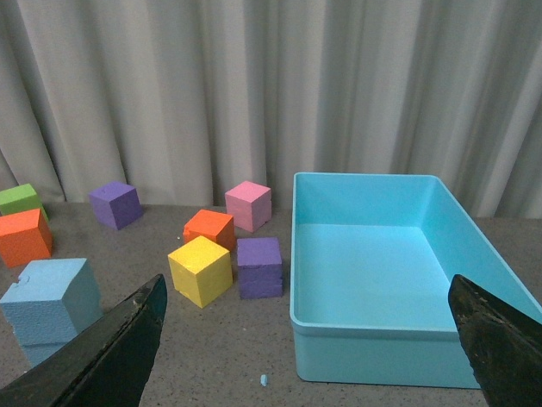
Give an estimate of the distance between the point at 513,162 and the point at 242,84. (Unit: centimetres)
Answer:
50.7 cm
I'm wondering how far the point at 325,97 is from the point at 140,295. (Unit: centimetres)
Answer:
57.5 cm
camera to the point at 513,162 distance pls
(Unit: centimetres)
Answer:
61.8 cm
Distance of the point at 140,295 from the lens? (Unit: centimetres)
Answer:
8.6 cm
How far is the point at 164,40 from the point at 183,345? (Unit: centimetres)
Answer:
46.1 cm
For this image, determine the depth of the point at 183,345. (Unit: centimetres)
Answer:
40.9 cm
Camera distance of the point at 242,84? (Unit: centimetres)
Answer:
58.5 cm
